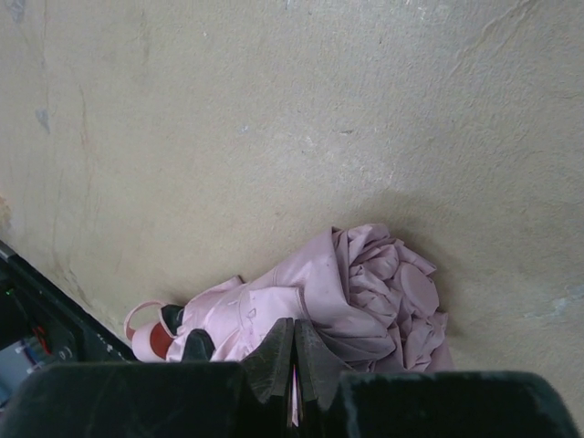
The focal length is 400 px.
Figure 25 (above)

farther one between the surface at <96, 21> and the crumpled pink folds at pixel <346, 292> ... the surface at <96, 21>
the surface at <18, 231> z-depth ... 40 cm
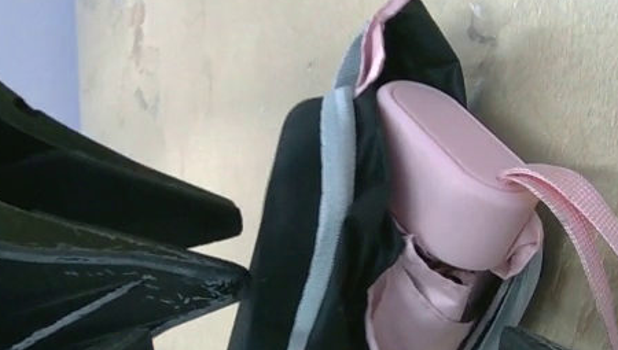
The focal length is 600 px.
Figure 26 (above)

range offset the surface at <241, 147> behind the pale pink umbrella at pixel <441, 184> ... 20 cm
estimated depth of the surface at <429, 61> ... 17 cm
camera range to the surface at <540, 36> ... 16 cm
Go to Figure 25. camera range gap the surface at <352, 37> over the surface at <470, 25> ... 2 cm
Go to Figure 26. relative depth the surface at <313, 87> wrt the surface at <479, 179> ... 13 cm
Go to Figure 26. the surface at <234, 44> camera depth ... 34 cm
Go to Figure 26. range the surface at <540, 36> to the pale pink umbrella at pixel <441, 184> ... 6 cm
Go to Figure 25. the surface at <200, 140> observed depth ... 21 cm
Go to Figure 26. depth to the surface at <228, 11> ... 35 cm
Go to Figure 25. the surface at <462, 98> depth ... 13 cm
